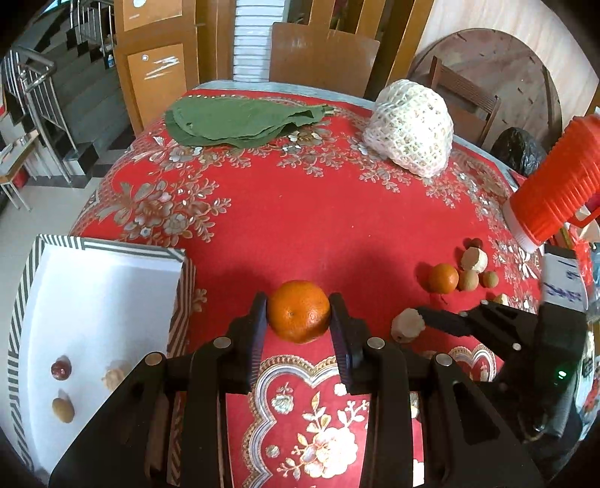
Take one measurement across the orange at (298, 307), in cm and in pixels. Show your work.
True size ≈ 3.2 cm
Edges: (298, 280), (298, 343)
Size in pixels = 343 - 280 = 63 px
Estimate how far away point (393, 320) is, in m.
0.188
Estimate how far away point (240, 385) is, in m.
0.065
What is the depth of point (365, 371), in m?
0.069
